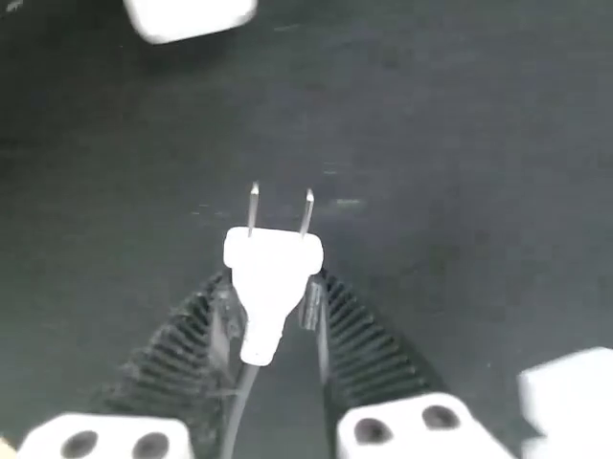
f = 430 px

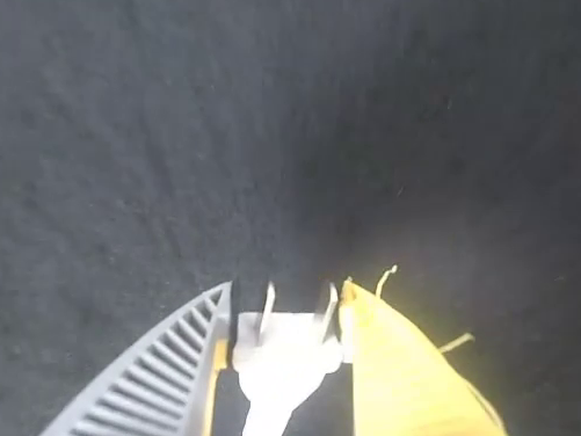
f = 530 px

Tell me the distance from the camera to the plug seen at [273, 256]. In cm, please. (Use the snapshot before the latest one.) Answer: 11.8
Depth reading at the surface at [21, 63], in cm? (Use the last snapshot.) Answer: 14.2
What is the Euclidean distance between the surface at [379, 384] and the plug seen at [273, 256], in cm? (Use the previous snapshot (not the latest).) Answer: 4.6
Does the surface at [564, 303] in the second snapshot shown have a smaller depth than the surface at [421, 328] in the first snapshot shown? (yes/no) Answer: yes
